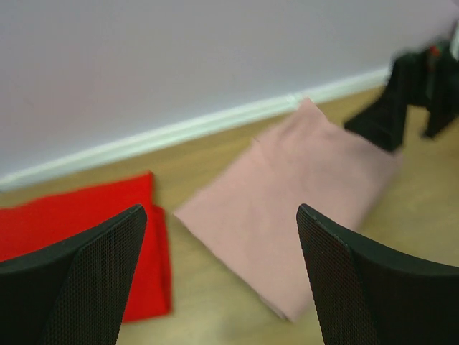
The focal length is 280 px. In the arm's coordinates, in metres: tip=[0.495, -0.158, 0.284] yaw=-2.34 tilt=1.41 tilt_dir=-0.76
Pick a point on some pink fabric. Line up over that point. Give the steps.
Pink fabric: at (305, 161)
Where the gripper would land: (242, 290)
Offset right in the image ≈ 0.107 m
Offset up in the image ≈ 0.194 m
Image right, in the arm's axes = (cos(yaw), sin(yaw)) = (cos(-2.34), sin(-2.34)) = (-0.696, -0.718)
Image up, in the arm's axes = (-sin(yaw), cos(yaw)) = (0.718, -0.696)
Move = offset right × image right + offset up × image up = 0.107 × (-0.696, -0.718) + 0.194 × (0.718, -0.696) = (0.065, -0.212) m
Goal = tip + move = (0.495, -0.158) + (0.065, -0.212) = (0.560, -0.370) m
Length of the move = √(0.065² + (-0.212)²) = 0.222 m
Lined up before the move (within 0.02 m)? 0.222 ≥ 0.02, so no
